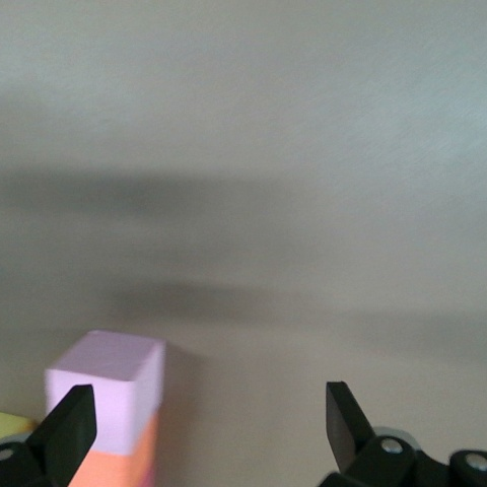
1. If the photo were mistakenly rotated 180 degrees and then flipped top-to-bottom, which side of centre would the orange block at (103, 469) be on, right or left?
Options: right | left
right
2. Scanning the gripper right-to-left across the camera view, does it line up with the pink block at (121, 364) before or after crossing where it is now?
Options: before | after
after
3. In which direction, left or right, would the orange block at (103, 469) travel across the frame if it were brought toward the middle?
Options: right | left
right
